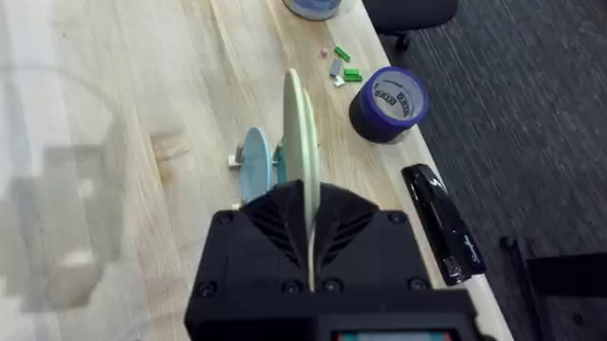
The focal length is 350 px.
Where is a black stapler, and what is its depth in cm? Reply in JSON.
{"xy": [456, 251], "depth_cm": 47.2}
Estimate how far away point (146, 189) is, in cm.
44.7
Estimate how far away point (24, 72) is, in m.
0.457
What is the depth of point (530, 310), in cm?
146.3
